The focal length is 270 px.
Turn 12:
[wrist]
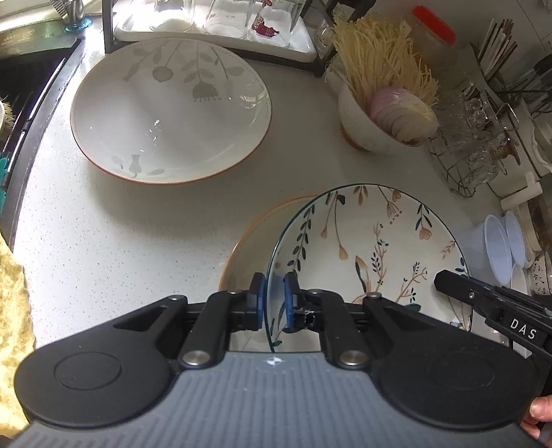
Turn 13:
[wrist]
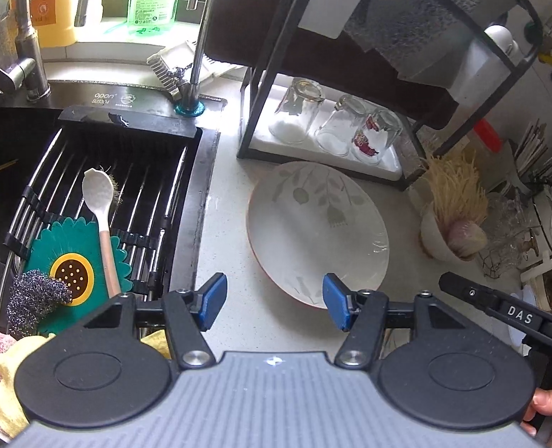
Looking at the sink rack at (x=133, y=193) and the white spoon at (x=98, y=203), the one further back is the sink rack.
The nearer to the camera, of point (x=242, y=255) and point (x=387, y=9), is point (x=387, y=9).
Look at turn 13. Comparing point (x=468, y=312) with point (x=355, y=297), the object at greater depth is point (x=468, y=312).
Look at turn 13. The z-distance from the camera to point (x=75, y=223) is 30.4 cm.
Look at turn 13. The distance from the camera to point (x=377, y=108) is 37.0 cm.
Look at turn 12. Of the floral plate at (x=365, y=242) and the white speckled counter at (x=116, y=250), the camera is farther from the floral plate.
